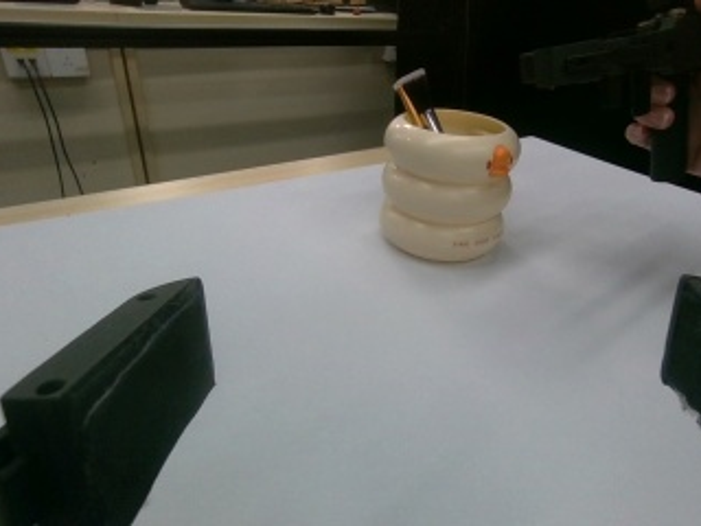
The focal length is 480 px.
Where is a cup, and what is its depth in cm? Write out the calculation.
Location: (447, 169)
Opposite edges: (384, 185), (511, 185)
Size in pixels = 511 - 384 = 127 px
Physical size ≈ 9.4 cm
Depth = focal length * physical size / size in pixels = 480 * 9.4 / 127 = 35.5 cm
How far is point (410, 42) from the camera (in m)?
1.400
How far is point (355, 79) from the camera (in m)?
1.754
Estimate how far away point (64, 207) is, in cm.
45.4
